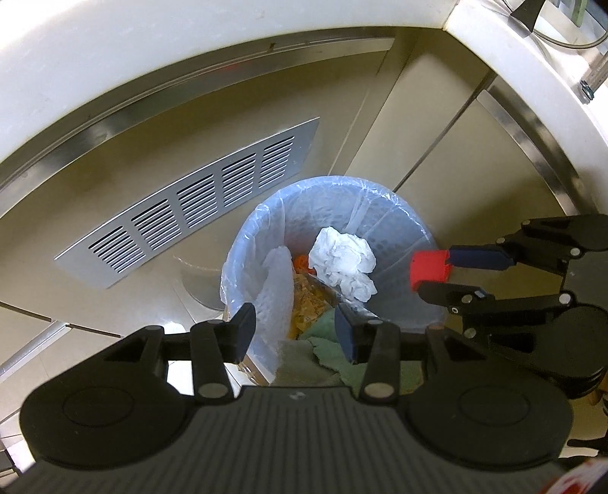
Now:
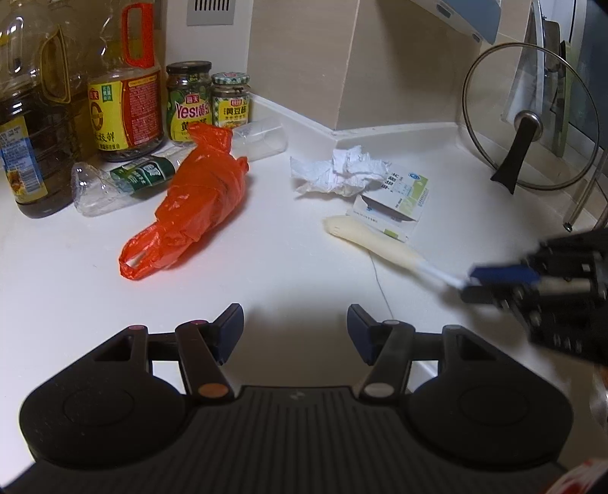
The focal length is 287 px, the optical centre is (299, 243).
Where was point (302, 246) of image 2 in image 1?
out of view
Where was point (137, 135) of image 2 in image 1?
out of view
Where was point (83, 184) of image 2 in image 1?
out of view
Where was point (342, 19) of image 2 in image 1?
out of view
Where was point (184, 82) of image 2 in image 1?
out of view
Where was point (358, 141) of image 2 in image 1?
out of view
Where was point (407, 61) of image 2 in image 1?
out of view
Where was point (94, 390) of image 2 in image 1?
on the gripper
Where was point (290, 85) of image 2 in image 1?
out of view
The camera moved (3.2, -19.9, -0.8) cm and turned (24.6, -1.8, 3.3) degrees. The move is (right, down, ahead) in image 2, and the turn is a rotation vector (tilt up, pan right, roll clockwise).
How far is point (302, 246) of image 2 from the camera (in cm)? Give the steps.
Match in image 1: out of view, so can't triangulate
Depth by eye ≈ 25.9 cm
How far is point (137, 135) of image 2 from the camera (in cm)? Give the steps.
Match in image 1: out of view, so can't triangulate
Depth by eye ≈ 32.3 cm
